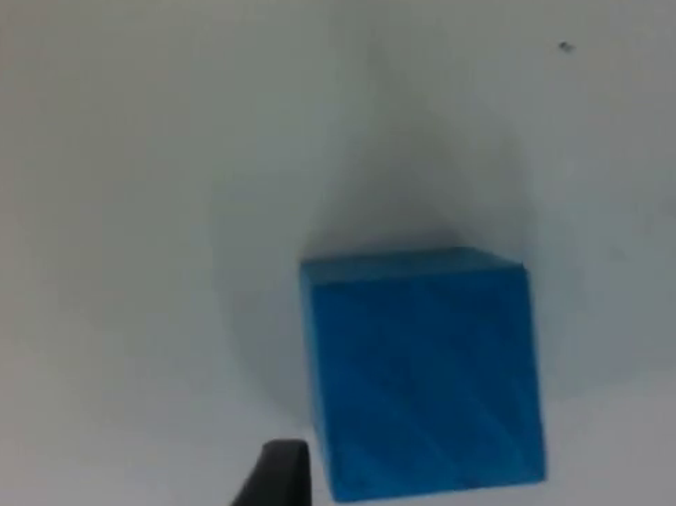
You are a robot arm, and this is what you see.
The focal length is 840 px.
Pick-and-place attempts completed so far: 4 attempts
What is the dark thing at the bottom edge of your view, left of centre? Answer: It looks like the black tip of my own gripper.
As seen in the photo, which lies farther from the camera: the point at (x=31, y=417) or the blue cube at (x=421, y=370)? Answer: the point at (x=31, y=417)
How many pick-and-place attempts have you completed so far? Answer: 4 attempts
camera to the point at (x=355, y=53) distance pls Answer: approx. 23.6 cm
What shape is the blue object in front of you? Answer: It is shaped like a cube.
Hey, which is nearer the camera, the point at (x=73, y=84) or the point at (x=404, y=466)? Answer: the point at (x=404, y=466)
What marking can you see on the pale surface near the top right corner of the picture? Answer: There is a small dark speck on the surface there.
